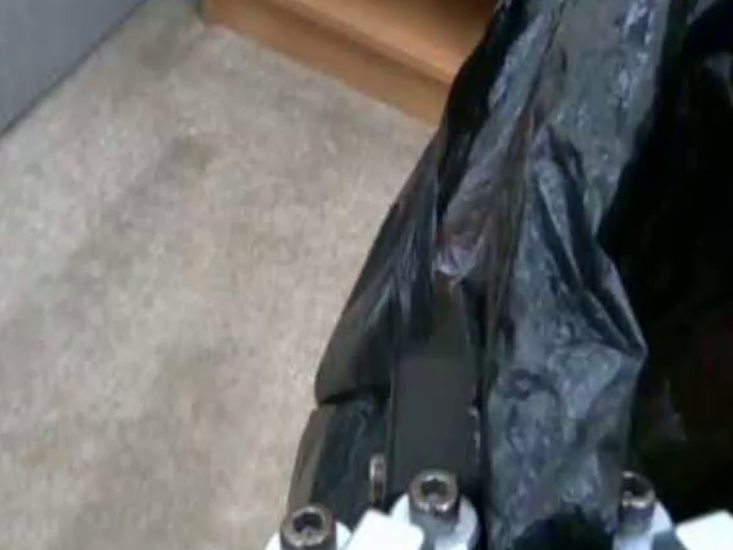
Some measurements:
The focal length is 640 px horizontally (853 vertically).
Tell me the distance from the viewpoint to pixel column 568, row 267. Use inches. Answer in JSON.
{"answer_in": 4.1}
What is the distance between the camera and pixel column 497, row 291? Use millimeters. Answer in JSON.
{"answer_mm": 109}
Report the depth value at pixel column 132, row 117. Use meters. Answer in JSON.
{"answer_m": 0.761}
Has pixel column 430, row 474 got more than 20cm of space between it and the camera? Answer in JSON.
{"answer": false}
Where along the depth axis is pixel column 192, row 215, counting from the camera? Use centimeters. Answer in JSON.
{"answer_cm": 68.1}
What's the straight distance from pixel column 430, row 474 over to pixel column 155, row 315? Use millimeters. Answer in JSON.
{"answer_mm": 529}
